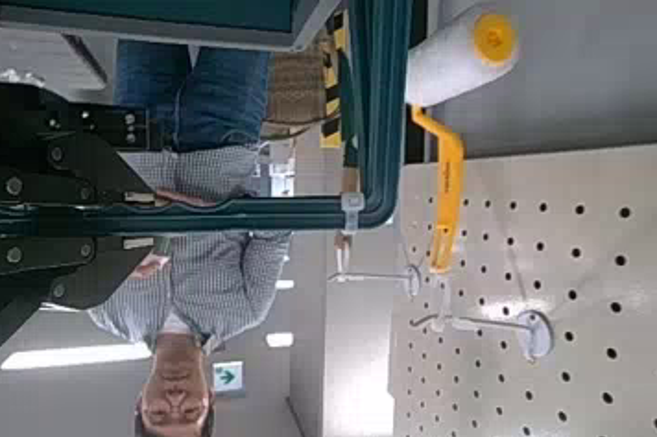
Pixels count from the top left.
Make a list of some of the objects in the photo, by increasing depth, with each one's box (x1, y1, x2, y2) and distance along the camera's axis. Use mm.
- paint roller: [406, 4, 519, 273], 214 mm
- white pegboard hook: [410, 310, 554, 363], 300 mm
- green exit sign: [212, 361, 244, 395], 3475 mm

